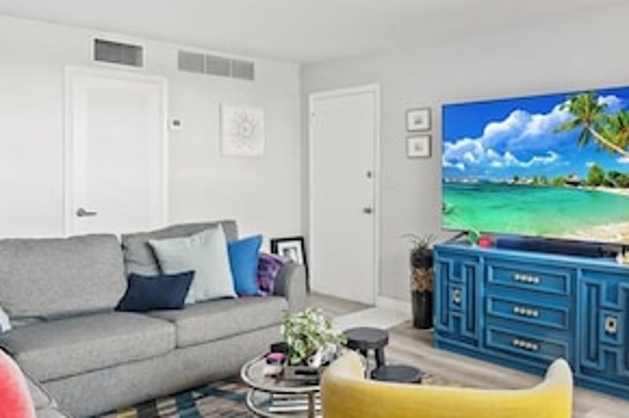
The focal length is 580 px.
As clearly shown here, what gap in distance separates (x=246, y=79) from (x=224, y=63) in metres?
0.26

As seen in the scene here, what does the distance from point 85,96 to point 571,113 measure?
142 inches

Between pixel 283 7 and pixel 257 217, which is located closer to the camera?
pixel 283 7

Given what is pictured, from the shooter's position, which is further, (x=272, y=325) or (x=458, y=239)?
(x=458, y=239)

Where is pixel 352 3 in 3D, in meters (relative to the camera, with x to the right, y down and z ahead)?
(0.27, -1.33, 3.77)

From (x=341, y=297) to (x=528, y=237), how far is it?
228cm

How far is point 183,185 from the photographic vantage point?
533cm

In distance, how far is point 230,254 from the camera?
13.1 feet

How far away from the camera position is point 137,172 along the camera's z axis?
5.05m

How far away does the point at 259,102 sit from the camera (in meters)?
5.73

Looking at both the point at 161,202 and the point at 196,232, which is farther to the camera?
the point at 161,202

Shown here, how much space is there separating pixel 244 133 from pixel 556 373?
447 cm

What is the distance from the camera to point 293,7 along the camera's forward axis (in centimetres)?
393

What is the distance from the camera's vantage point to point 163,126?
5.14 metres

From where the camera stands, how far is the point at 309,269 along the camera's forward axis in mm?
6025

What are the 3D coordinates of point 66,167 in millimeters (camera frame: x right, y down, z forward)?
(-1828, -311, 4719)

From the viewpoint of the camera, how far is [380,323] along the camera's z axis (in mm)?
4772

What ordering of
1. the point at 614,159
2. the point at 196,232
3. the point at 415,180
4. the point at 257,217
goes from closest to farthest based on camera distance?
the point at 614,159
the point at 196,232
the point at 415,180
the point at 257,217

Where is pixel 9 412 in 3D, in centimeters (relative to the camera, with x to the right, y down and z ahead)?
(-71, 49, 151)

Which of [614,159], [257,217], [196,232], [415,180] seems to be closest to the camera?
[614,159]

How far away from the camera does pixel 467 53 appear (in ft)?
14.6

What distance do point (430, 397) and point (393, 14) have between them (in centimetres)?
316

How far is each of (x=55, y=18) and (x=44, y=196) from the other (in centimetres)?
129
